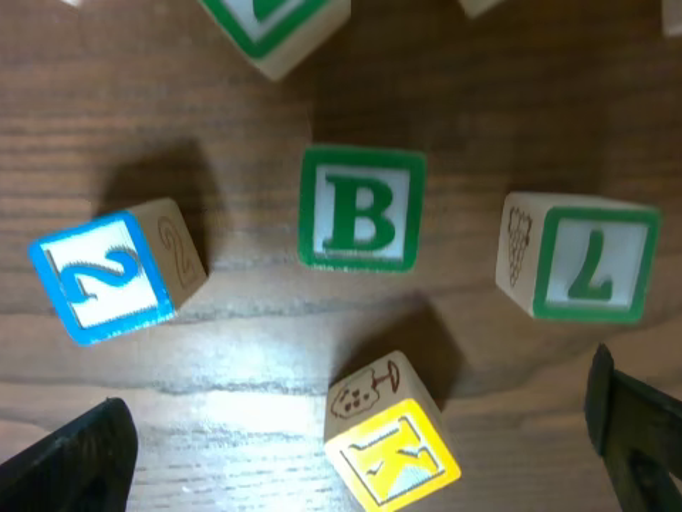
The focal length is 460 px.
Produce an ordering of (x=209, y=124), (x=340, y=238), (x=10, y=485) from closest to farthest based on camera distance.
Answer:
1. (x=10, y=485)
2. (x=340, y=238)
3. (x=209, y=124)

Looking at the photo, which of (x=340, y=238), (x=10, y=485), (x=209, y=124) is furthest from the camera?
(x=209, y=124)

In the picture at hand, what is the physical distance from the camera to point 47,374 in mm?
157

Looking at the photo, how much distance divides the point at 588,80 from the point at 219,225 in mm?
120

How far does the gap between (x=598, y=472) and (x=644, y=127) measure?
4.17 inches

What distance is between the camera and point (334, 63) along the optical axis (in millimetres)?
134

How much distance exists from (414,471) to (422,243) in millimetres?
67

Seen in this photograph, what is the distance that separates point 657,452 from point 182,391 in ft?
0.451

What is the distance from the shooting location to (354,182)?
0.368 feet

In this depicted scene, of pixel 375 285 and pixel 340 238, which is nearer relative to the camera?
pixel 340 238

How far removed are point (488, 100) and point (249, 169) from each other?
0.075m

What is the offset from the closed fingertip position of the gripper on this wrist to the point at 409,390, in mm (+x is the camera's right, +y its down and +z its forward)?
(19, 4, 35)

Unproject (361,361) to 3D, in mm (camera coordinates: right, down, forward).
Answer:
(7, 36, 156)

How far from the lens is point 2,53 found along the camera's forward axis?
13.3 cm

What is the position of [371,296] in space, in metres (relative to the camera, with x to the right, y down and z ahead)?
(0.010, 0.013, 0.151)

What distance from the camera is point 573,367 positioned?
0.516ft

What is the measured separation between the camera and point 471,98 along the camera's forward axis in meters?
0.136

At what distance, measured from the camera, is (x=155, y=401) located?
160 mm

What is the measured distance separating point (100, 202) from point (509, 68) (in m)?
0.131

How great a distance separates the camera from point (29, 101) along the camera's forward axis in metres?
0.136

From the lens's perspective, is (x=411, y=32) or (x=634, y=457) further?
(x=411, y=32)

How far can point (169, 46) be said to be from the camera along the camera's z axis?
133 mm

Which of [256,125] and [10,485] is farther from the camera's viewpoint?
[256,125]

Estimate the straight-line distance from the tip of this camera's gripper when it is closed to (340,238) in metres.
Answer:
0.044

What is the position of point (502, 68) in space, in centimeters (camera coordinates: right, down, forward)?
(4.8, -5.5, 13.5)

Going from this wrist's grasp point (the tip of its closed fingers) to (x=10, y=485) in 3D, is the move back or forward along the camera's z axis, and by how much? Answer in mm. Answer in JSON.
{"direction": "back", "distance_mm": 34}

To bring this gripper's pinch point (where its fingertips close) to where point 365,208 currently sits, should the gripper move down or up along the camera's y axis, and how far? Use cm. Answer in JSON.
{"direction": "up", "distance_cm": 4.6}
